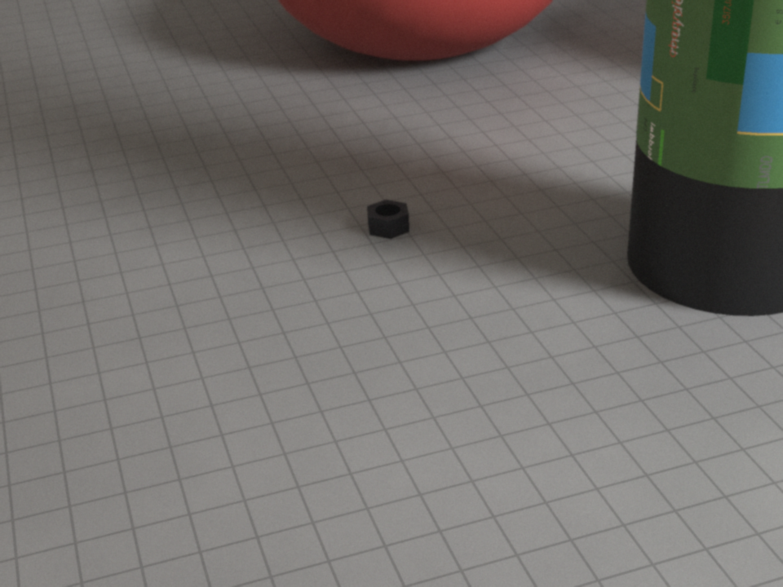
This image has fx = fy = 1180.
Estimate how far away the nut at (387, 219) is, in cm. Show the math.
Physical size ≈ 1.3 cm
Edges: (368, 219), (409, 219)
Size in the image = 409 - 368 = 41 px
Depth = focal length * physical size / size in the image = 1180 * 1.3 / 41 = 37.4 cm
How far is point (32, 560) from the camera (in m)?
0.259
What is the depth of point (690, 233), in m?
0.323
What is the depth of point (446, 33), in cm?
46.9
